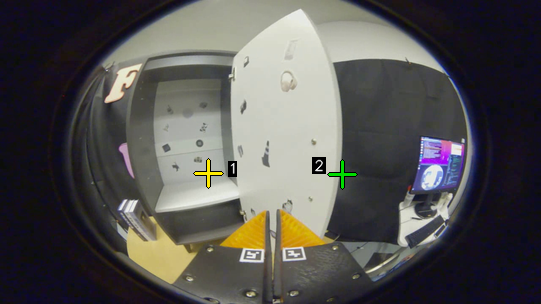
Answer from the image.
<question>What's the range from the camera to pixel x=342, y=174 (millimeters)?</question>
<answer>1083</answer>
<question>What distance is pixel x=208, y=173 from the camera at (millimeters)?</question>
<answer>657</answer>
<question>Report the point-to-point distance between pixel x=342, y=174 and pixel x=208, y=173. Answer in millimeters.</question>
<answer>1020</answer>
